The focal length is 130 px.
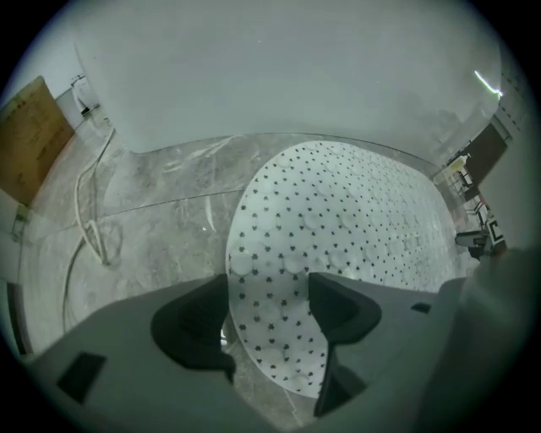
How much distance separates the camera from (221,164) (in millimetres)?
147

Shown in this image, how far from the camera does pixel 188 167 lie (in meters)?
0.142

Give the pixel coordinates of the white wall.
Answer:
(296,76)

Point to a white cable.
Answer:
[84, 230]

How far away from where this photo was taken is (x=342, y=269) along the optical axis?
0.085m

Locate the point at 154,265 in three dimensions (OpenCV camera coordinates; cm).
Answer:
(-11.7, 5.4, 9.9)

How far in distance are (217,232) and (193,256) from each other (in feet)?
0.109

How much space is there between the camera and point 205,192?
133 mm

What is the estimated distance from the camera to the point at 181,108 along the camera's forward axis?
0.441 feet

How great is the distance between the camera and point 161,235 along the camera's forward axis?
0.364 feet

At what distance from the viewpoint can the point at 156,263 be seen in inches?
3.94

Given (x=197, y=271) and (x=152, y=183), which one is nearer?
(x=197, y=271)

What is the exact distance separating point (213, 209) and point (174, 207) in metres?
0.047

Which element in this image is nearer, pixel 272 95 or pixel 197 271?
pixel 197 271

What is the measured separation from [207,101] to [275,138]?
118mm

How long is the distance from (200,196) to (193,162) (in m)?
0.053

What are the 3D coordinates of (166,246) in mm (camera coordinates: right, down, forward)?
(-104, 34, 108)

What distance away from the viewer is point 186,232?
115 mm
